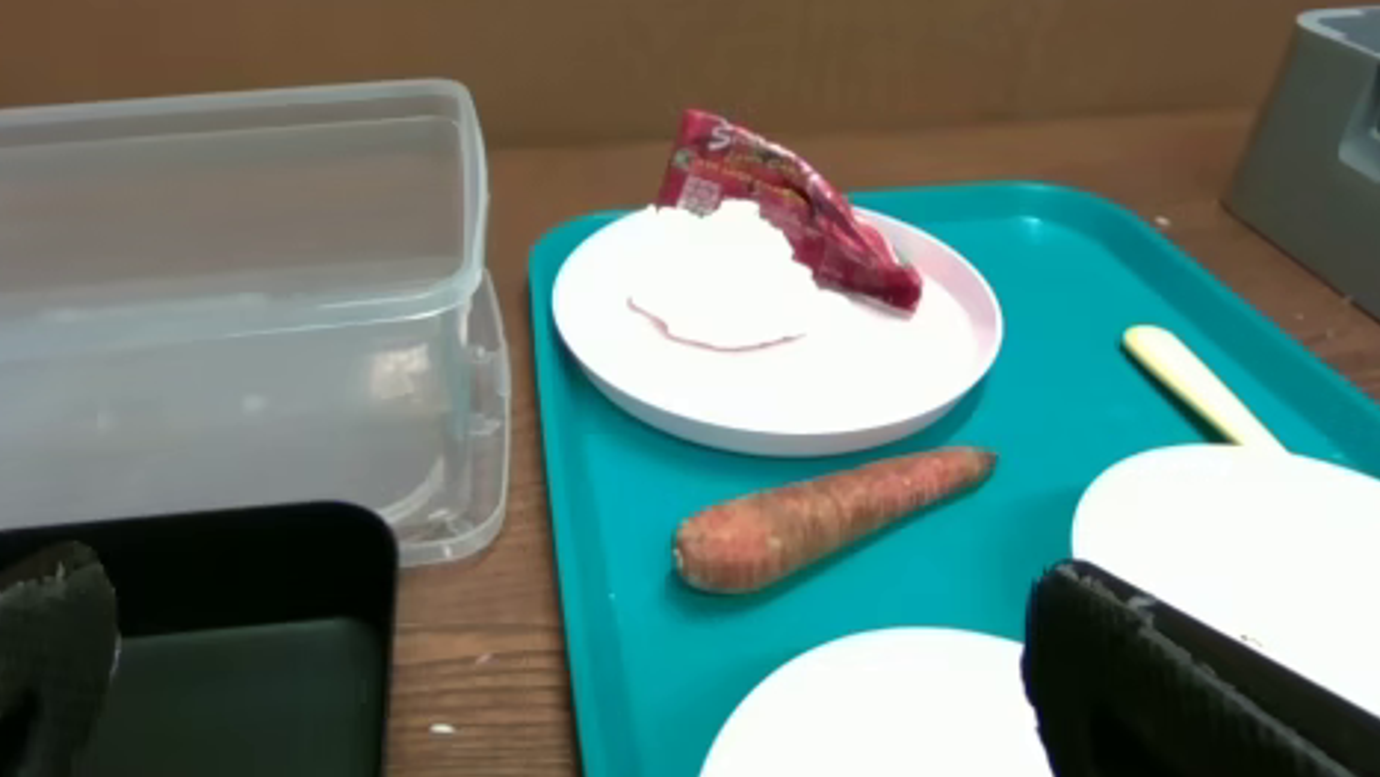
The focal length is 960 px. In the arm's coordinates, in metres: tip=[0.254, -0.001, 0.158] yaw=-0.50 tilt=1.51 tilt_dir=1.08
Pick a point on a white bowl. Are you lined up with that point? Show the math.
White bowl: pixel (1316, 562)
Where the gripper would land if lowered straight down: below the picture
Error right in the picture ~ 0.208 m
Error up in the picture ~ 0.128 m
Picture right, in the arm's axes = (cos(yaw), sin(yaw)) = (cos(-0.50), sin(-0.50)) = (0.878, -0.479)
Picture up, in the arm's axes = (-sin(yaw), cos(yaw)) = (0.479, 0.878)
Move = error right * picture right + error up * picture up = 0.208 * (0.878, -0.479) + 0.128 * (0.479, 0.878) = (0.244, 0.013) m
New position = tip + move = (0.254, -0.001) + (0.244, 0.013) = (0.498, 0.012) m
Distance to move = sqrt(0.244**2 + 0.013**2) = 0.244 m
Lined up (within 0.02 m)? 0.244 >= 0.02, so no
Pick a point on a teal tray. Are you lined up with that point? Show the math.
Teal tray: pixel (672, 645)
Where the gripper would land if lowered straight down: below the picture
Error right in the picture ~ 0.026 m
Error up in the picture ~ 0.124 m
Picture right, in the arm's axes = (cos(yaw), sin(yaw)) = (cos(-0.50), sin(-0.50)) = (0.878, -0.479)
Picture up, in the arm's axes = (-sin(yaw), cos(yaw)) = (0.479, 0.878)
Move = error right * picture right + error up * picture up = 0.026 * (0.878, -0.479) + 0.124 * (0.479, 0.878) = (0.082, 0.096) m
New position = tip + move = (0.254, -0.001) + (0.082, 0.096) = (0.336, 0.095) m
Distance to move = sqrt(0.082**2 + 0.096**2) = 0.126 m
Lined up (within 0.02 m)? 0.126 >= 0.02, so no
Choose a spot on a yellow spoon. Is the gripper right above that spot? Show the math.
Yellow spoon: pixel (1150, 344)
Where the gripper would land if lowered straight down: below the picture
Error right in the picture ~ 0.229 m
Error up in the picture ~ 0.253 m
Picture right, in the arm's axes = (cos(yaw), sin(yaw)) = (cos(-0.50), sin(-0.50)) = (0.878, -0.479)
Picture up, in the arm's axes = (-sin(yaw), cos(yaw)) = (0.479, 0.878)
Move = error right * picture right + error up * picture up = 0.229 * (0.878, -0.479) + 0.253 * (0.479, 0.878) = (0.322, 0.112) m
New position = tip + move = (0.254, -0.001) + (0.322, 0.112) = (0.576, 0.111) m
Distance to move = sqrt(0.322**2 + 0.112**2) = 0.341 m
Lined up (within 0.02 m)? 0.341 >= 0.02, so no
